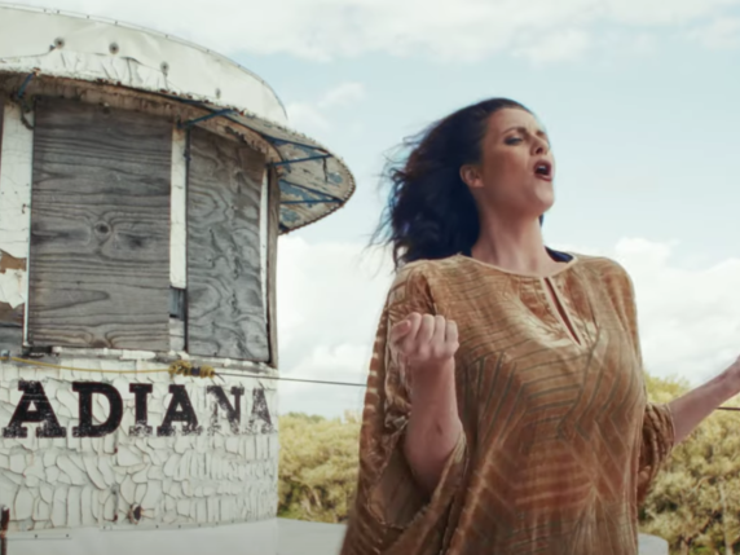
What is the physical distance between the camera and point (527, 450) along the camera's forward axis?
1603 millimetres

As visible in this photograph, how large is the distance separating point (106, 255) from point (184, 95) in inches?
50.5

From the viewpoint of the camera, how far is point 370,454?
1629 mm

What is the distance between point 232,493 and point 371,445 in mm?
5838

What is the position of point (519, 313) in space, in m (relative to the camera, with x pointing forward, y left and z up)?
(1.70, -0.27, -0.07)

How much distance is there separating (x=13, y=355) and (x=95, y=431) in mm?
756

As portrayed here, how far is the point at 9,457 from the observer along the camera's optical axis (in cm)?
619

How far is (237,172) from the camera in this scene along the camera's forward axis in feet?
25.5

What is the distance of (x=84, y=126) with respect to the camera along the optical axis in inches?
267

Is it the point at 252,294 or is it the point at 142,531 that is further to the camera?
the point at 252,294

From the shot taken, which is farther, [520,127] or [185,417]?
[185,417]

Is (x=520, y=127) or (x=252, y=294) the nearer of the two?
(x=520, y=127)

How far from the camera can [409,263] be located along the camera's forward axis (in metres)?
1.82

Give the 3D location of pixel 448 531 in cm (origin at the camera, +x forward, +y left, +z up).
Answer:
(160, -13, -43)

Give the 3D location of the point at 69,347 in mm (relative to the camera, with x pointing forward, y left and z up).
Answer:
(6490, 2087, -485)

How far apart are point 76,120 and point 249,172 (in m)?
1.62

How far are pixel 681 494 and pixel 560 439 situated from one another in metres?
21.2

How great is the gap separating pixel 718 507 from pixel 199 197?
56.7 ft

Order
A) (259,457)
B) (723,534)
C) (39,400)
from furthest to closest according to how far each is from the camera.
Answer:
1. (723,534)
2. (259,457)
3. (39,400)

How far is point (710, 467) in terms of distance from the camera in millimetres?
21224

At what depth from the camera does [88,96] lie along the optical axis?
22.2 ft

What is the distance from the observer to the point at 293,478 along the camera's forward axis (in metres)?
26.8

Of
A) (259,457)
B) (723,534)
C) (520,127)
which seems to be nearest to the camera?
(520,127)
